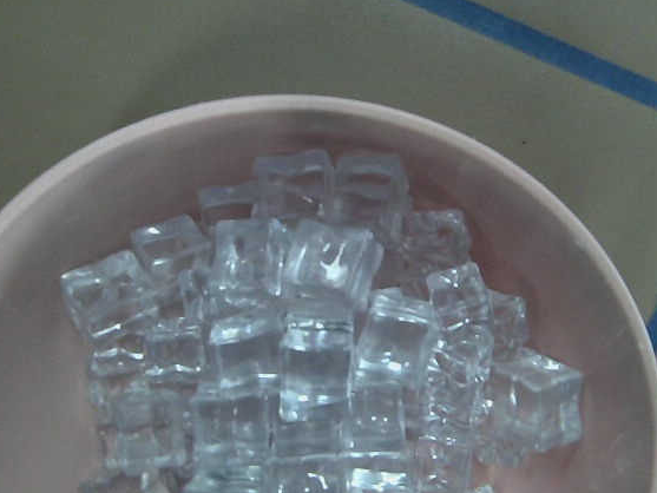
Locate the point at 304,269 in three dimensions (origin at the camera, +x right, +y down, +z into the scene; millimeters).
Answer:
(-7, 7, 172)

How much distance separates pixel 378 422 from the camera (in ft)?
0.607

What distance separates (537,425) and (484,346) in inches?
1.28

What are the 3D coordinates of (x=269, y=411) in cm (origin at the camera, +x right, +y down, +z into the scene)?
(-2.0, 5.6, 18.4)

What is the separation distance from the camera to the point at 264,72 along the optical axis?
0.735 feet

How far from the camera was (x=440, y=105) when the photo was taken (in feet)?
0.740

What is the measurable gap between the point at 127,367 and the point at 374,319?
0.090 meters

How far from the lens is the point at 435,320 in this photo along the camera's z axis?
17.7 cm

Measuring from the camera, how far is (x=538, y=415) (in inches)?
7.16

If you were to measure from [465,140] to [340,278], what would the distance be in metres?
0.062

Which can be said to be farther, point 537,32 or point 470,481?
point 537,32

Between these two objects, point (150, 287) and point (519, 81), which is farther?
point (519, 81)

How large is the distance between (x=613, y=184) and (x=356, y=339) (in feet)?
0.450

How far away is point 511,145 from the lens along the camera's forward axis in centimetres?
22.8

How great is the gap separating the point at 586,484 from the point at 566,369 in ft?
0.117

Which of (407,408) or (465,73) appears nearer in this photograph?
(407,408)

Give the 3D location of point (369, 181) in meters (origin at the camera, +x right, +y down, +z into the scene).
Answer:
(0.013, -0.021, 0.171)

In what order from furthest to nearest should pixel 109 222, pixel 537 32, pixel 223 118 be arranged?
pixel 537 32
pixel 109 222
pixel 223 118

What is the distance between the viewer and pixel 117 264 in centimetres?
18.6

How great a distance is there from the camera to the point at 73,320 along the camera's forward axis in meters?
0.186

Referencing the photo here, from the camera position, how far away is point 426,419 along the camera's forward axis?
7.41 inches

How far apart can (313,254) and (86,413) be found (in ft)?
0.352

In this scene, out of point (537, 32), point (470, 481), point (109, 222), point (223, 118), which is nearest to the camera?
point (223, 118)
